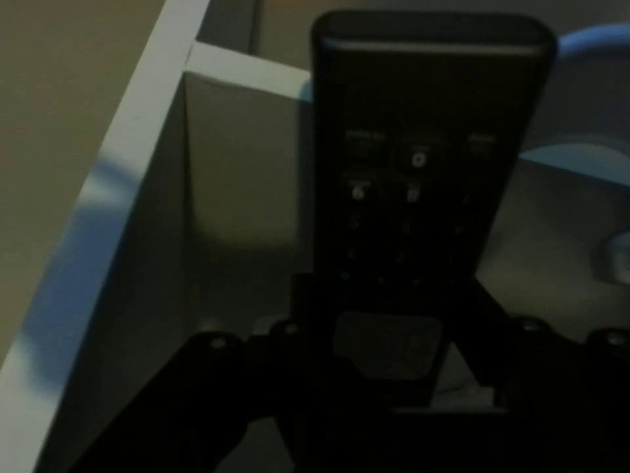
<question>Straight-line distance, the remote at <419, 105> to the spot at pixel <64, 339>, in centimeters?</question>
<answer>I'd say 9.1 centimeters.</answer>
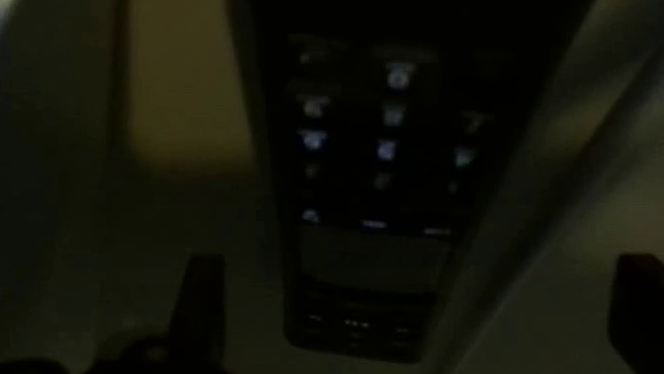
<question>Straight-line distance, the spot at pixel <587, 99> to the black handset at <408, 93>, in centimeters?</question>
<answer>I'd say 5.1 centimeters.</answer>
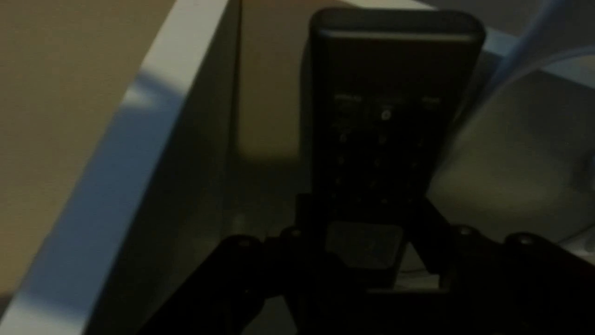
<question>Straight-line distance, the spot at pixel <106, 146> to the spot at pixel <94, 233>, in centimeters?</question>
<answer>I'd say 2.0 centimeters.</answer>
